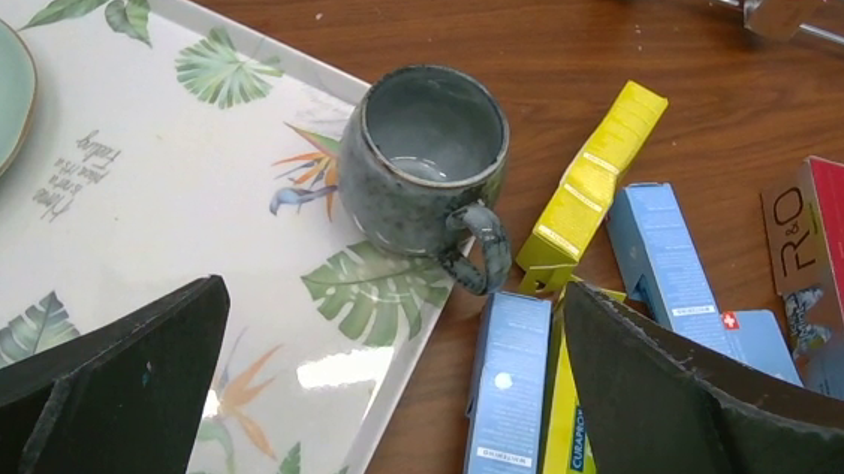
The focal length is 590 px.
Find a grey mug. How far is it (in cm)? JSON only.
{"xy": [424, 147], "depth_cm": 37.2}
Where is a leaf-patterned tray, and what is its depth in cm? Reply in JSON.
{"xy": [174, 163], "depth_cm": 36.5}
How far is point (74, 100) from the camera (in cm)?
37.7
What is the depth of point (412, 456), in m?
0.307
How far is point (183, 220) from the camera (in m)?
0.348
